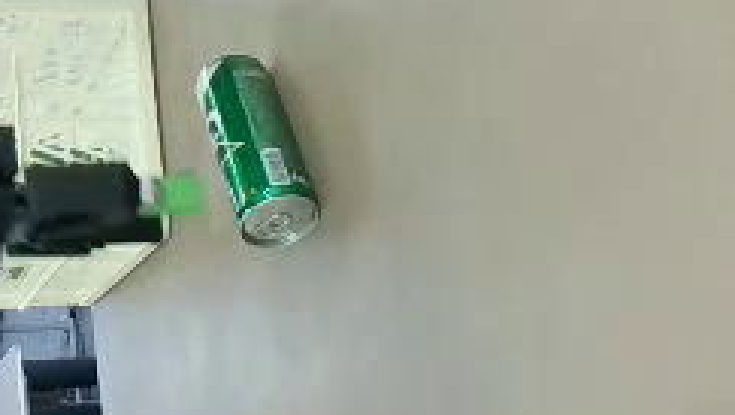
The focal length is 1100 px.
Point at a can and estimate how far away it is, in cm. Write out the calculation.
Pixel: (255, 143)
Edges: (225, 54), (288, 244)
Size in the image = sqrt((288 - 225)**2 + (244 - 54)**2) = 200 px
True size ~ 13.0 cm
Depth = focal length * true size / size in the image = 1100 * 13.0 / 200 = 71.5 cm
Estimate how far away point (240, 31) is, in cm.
82.3
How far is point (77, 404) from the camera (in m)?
3.611
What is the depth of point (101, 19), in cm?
98.9
